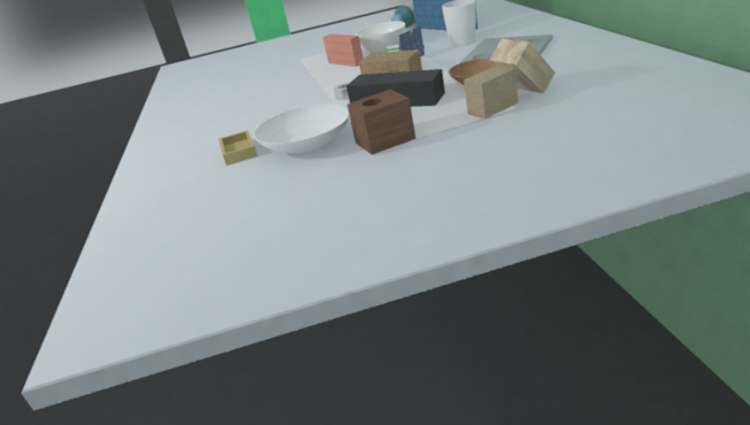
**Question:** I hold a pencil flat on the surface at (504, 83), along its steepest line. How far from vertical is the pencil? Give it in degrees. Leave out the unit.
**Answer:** 0

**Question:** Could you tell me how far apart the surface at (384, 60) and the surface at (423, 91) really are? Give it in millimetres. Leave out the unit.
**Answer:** 195

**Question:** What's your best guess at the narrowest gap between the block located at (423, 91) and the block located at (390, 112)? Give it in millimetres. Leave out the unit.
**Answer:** 90

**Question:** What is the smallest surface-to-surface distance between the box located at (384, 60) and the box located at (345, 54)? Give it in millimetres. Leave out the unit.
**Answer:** 86

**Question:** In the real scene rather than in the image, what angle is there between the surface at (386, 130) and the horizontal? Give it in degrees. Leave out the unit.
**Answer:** 90

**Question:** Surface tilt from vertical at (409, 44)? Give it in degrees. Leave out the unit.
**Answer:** 0

